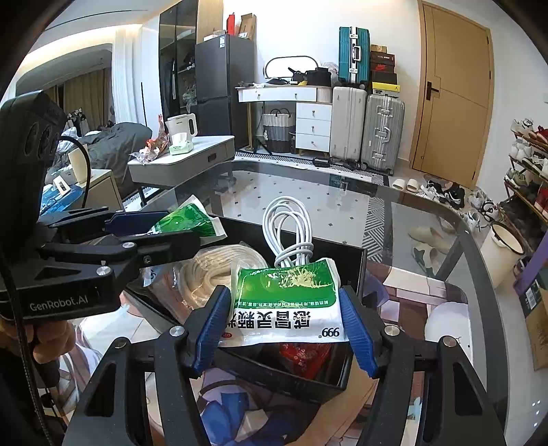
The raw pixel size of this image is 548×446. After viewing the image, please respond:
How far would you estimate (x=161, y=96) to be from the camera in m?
2.080

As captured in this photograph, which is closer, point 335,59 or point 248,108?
point 335,59

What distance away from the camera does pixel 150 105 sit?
2.205 m

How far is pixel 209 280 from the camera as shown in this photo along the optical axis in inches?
5.50

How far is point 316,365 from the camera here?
142 millimetres

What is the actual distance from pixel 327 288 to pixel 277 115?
2.152m

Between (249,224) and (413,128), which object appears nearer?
(249,224)

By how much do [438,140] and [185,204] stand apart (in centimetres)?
251.8

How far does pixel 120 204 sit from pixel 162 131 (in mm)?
764

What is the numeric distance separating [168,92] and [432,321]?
3.271 meters

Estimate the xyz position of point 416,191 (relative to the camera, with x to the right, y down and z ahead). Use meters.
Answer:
(1.072, -0.378, 1.439)

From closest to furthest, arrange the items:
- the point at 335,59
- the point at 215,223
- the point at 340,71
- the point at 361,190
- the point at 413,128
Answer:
the point at 215,223, the point at 361,190, the point at 340,71, the point at 335,59, the point at 413,128

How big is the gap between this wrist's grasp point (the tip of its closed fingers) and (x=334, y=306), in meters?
0.034

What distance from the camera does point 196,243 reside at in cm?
12.6

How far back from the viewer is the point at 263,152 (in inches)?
85.56

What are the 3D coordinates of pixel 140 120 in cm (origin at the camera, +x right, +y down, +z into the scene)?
(-231.4, -188.3, 241.1)

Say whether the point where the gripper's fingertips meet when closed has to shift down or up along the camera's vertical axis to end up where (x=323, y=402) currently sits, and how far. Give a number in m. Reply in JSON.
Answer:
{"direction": "down", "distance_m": 0.083}

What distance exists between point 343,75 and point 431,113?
3.408 feet

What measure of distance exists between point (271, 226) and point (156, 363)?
14.5 centimetres

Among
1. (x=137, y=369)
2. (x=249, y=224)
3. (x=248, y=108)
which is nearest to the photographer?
(x=137, y=369)

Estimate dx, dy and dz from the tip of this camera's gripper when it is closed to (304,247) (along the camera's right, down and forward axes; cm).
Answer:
(1.5, -2.9, 3.4)

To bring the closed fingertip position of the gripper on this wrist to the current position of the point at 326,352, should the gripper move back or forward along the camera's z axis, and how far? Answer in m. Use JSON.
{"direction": "forward", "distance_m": 0.020}

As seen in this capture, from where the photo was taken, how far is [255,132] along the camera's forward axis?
2.250 meters

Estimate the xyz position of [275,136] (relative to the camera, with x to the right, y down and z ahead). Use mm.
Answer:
(-96, -1056, 2025)

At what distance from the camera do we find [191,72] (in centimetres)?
181.5

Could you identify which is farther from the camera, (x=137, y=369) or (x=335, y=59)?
(x=335, y=59)

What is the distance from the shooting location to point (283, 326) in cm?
10.6
